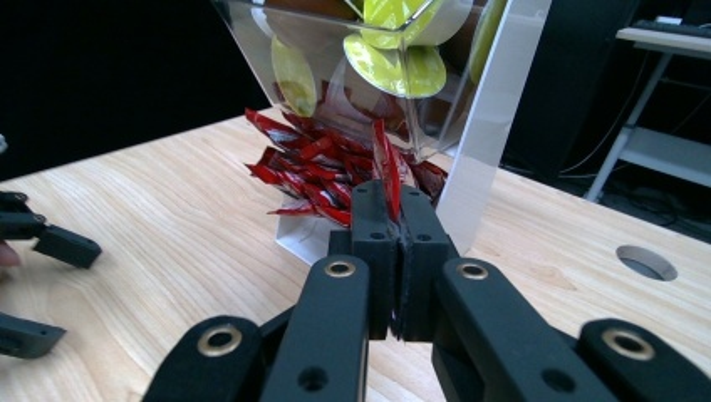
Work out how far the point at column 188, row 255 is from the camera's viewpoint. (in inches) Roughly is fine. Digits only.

12

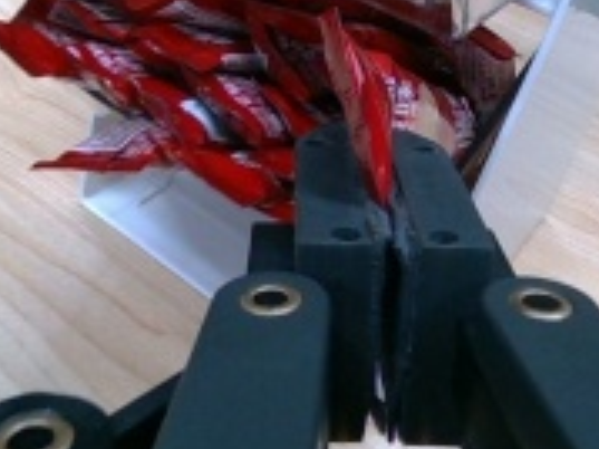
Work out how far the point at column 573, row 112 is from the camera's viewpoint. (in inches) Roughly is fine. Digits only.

9

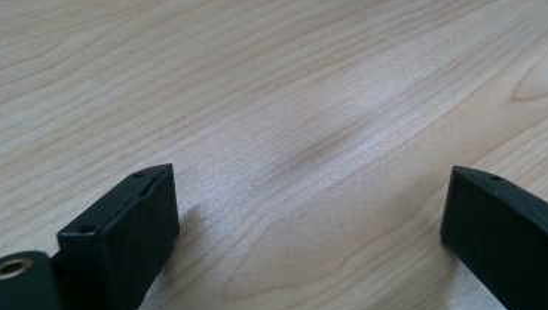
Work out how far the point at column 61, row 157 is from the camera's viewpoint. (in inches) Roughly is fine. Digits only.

5

